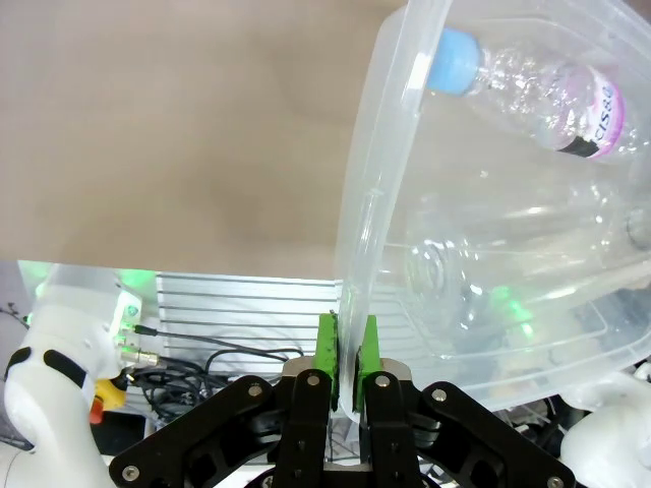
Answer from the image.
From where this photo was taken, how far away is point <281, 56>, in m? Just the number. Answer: 0.257
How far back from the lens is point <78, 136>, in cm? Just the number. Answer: 25.3
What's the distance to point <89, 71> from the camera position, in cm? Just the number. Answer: 22.8
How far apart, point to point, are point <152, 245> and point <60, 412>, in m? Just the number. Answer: 0.209
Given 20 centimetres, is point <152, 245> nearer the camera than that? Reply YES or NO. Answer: NO
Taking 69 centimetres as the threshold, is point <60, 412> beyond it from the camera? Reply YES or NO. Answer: NO
